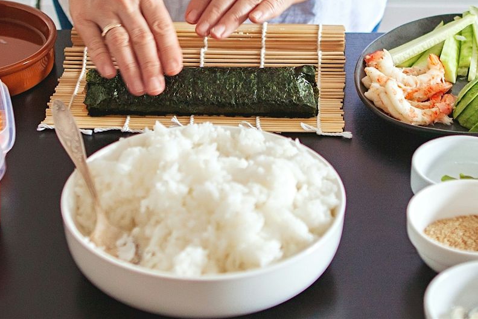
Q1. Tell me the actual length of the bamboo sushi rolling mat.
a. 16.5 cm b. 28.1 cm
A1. b. 28.1 cm

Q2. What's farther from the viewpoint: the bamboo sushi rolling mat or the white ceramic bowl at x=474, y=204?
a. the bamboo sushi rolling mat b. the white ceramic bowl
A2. a. the bamboo sushi rolling mat

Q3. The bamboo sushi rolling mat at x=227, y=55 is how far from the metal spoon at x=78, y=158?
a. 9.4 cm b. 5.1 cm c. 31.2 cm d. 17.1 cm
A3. c. 31.2 cm

